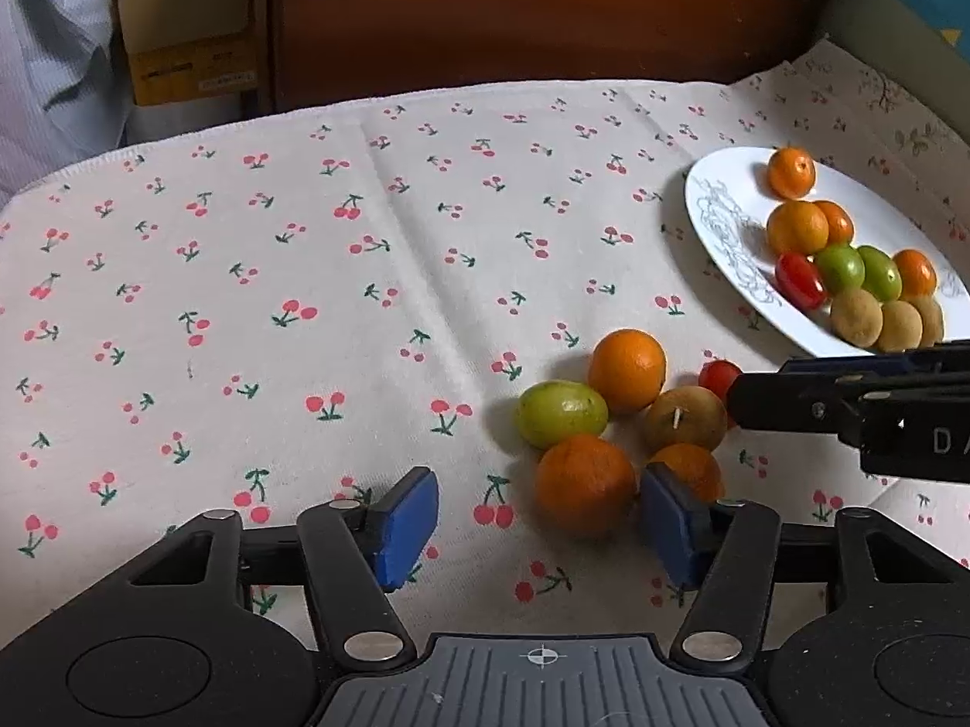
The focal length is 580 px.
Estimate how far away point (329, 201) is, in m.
0.256
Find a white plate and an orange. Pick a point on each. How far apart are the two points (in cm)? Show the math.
White plate: pixel (729, 200), depth ≈ 31.2 cm
Orange: pixel (626, 364), depth ≈ 19.8 cm
Difference in the image plane ≈ 11.7 cm
Depth difference = 31.2 - 19.8 = 11.4 cm
Distance = sqrt(difference in the image plane^2 + depth difference^2) = sqrt(11.7^2 + 11.4^2) = 16.3 cm
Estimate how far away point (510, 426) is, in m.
0.199
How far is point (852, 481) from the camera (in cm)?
21.1
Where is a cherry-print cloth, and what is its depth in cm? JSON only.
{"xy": [265, 319], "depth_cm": 20.8}
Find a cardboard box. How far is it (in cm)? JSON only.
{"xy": [184, 22], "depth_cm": 37.2}
